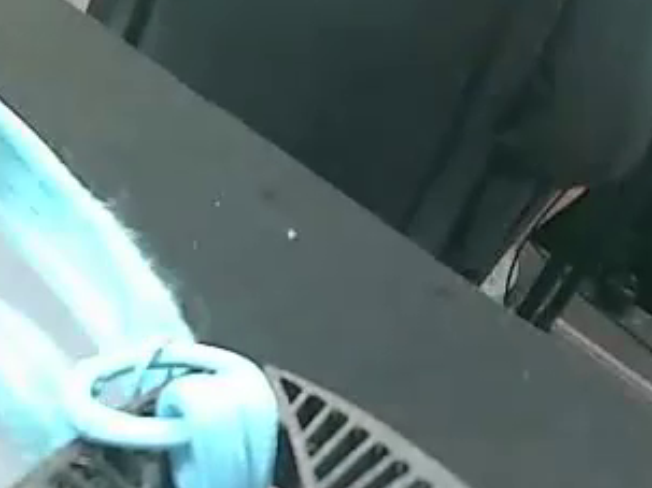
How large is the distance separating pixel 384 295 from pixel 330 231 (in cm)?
4.7

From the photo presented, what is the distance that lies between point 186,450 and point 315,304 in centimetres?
34.3

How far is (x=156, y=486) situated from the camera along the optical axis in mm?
110

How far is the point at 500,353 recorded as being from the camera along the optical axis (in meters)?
0.473

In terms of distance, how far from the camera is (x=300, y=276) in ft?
1.533

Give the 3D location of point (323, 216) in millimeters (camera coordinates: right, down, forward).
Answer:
(-1, -15, 505)

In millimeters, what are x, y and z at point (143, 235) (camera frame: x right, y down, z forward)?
(-86, -4, 453)

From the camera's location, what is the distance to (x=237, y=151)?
52.2 cm

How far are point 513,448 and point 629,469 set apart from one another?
0.057 metres

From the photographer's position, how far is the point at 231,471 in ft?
0.371

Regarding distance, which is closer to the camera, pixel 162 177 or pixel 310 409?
pixel 310 409

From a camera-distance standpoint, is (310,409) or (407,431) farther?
(407,431)

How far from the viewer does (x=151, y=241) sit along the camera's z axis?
1.485 ft

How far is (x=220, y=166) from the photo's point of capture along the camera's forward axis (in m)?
0.508

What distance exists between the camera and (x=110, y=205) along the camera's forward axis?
461 millimetres

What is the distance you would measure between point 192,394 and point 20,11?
19.34 inches

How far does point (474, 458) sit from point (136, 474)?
32.9 centimetres

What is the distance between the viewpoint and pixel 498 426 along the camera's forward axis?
438 millimetres

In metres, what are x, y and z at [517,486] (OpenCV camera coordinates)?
(0.081, 0.103, 0.417)

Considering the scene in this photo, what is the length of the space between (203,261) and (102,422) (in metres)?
0.342

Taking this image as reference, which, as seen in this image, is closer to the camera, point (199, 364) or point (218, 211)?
point (199, 364)
